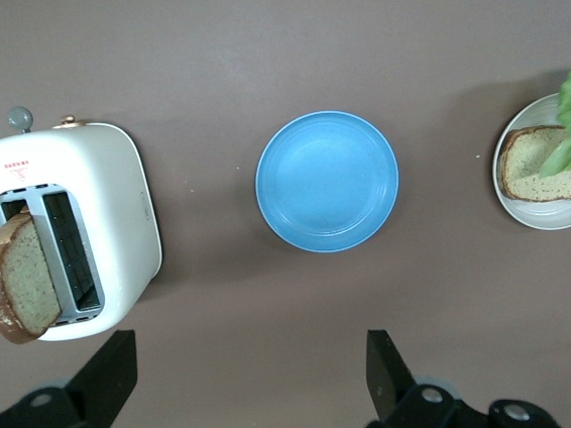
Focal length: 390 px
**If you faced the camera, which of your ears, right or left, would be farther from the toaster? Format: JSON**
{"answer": "left"}

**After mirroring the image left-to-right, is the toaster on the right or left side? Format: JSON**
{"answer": "right"}

